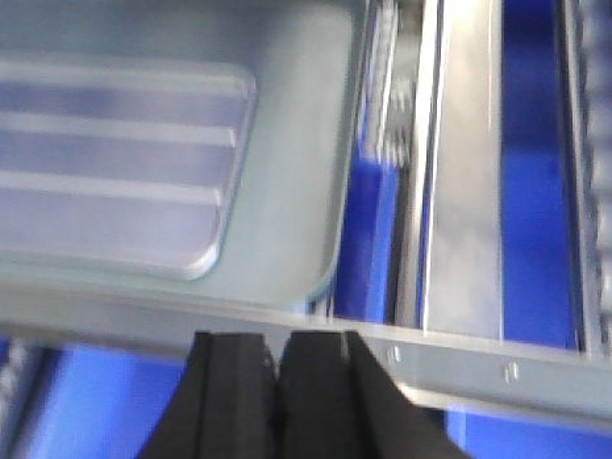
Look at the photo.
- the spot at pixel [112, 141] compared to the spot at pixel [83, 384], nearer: spot at pixel [112, 141]
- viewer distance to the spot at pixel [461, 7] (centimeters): 40.6
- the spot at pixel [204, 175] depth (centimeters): 36.6
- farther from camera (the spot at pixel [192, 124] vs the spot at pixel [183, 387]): spot at pixel [192, 124]
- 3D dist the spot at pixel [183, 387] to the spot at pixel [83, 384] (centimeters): 73.8
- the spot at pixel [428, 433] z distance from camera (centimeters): 8.2
